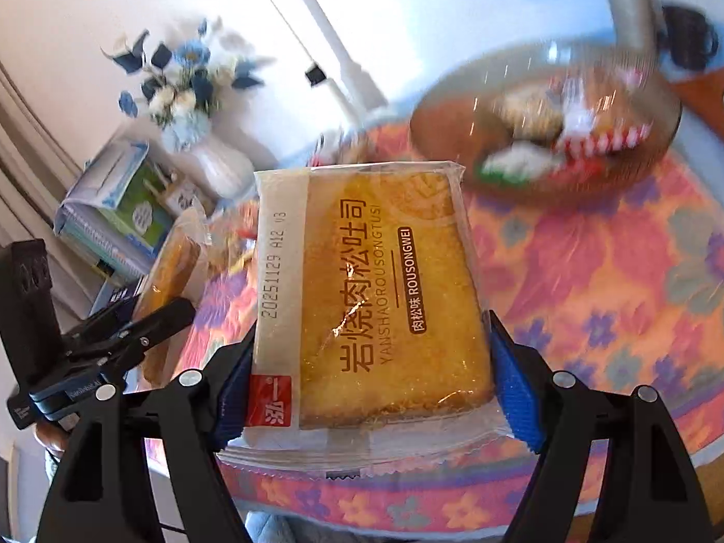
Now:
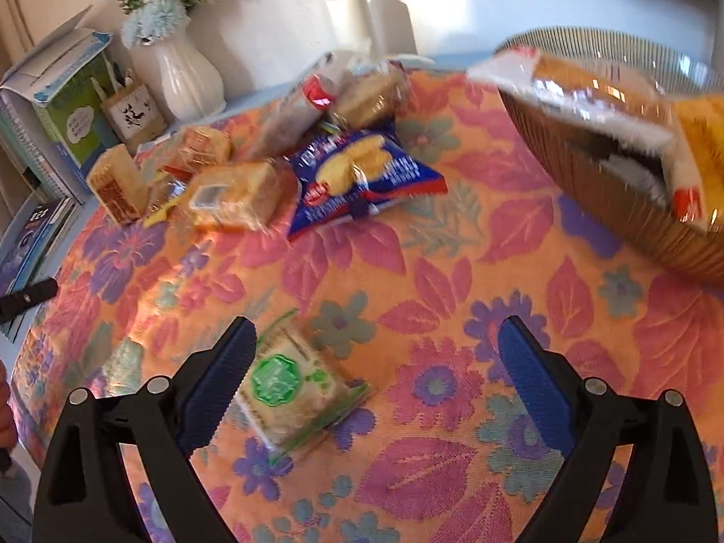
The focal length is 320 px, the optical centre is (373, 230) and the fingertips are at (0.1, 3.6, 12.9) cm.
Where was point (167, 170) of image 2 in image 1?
[238, 234]
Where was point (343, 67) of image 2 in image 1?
[331, 148]
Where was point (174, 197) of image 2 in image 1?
[247, 251]
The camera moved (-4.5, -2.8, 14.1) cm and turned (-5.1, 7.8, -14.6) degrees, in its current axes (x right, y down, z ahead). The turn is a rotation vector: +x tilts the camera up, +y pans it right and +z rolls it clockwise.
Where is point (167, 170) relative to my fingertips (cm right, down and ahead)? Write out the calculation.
Same point in image 1: (238, 234)
Lens distortion: too large to triangulate
Depth ≈ 24.4 cm
Right of the camera ≈ -18.7 cm
Down from the camera ≈ -5.5 cm
Offset = (right, down, depth) - fingertips = (-18.7, -5.5, 24.4) - (0.1, 3.6, 12.9) = (-18.8, -9.1, 11.5) cm
Between the fingers? no
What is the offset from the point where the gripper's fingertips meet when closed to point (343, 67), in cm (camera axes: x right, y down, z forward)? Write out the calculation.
Same point in image 1: (331, 148)
Lens distortion: too large to triangulate
Depth ≈ 20.1 cm
Right of the camera ≈ -2.1 cm
Down from the camera ≈ -11.4 cm
Offset = (right, down, depth) - fingertips = (-2.1, -11.4, 20.1) - (0.1, 3.6, 12.9) = (-2.2, -15.0, 7.2) cm
Between the fingers? no
